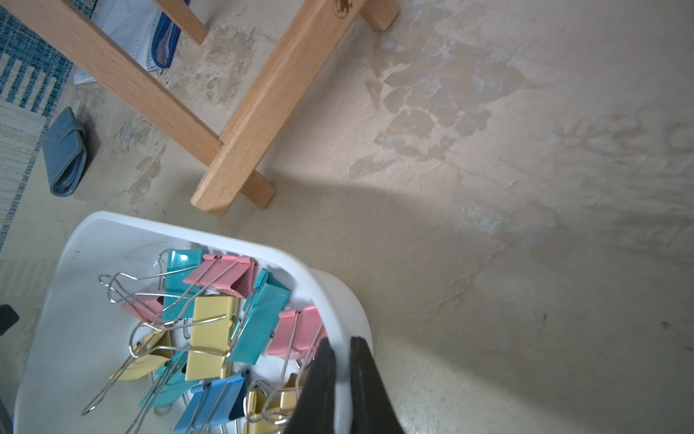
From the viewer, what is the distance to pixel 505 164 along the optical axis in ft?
0.455

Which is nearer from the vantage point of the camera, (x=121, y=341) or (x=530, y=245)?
(x=530, y=245)

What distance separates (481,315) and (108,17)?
1.989ft

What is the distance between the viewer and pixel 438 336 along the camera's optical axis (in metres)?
0.136

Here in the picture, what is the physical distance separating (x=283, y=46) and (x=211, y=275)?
0.143 meters

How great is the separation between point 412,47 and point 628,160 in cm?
13.6

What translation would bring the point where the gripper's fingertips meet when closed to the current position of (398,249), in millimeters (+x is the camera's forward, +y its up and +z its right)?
(58, 31, 34)

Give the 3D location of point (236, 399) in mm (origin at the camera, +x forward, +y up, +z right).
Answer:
(150, -106, -66)

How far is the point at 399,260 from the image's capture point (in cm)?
15.1

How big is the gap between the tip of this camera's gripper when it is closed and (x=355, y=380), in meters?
0.021

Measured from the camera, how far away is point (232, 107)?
0.238m

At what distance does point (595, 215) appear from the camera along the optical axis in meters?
0.119

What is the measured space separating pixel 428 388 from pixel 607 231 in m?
0.116

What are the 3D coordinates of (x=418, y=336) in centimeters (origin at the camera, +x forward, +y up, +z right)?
(14.0, -6.5, 4.3)

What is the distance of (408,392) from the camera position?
0.449ft

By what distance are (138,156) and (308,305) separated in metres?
0.283

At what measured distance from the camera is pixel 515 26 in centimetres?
14.9

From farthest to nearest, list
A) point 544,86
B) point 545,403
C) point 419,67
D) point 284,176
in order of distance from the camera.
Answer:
point 284,176
point 419,67
point 544,86
point 545,403

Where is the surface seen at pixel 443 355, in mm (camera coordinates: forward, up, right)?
(133, -72, 55)

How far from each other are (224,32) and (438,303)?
322 mm

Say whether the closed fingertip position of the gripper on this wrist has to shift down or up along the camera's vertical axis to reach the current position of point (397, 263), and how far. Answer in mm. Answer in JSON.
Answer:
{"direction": "up", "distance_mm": 22}

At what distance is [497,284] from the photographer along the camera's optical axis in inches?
5.10

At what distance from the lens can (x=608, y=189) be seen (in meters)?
0.119

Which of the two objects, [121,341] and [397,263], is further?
[121,341]

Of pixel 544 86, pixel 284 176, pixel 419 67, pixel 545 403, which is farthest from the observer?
pixel 284 176

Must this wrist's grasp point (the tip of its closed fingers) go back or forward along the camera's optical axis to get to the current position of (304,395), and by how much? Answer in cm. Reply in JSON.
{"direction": "back", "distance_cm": 2.9}

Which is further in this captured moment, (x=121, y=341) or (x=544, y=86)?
(x=121, y=341)
